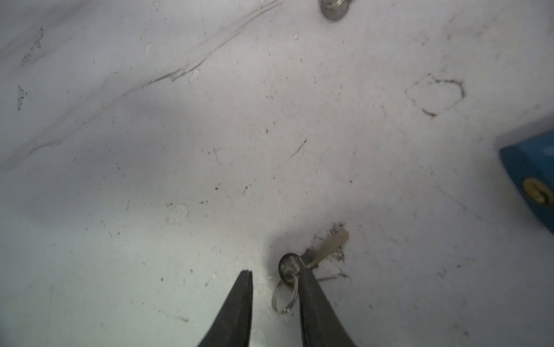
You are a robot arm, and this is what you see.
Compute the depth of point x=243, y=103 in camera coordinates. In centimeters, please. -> 13 cm.
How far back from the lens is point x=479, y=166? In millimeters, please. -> 89 mm.
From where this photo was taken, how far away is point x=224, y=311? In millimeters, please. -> 68 mm.
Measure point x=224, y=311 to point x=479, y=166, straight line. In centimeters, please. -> 12 cm.
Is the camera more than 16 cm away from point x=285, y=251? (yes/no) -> No.
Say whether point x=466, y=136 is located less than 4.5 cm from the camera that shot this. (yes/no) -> No.
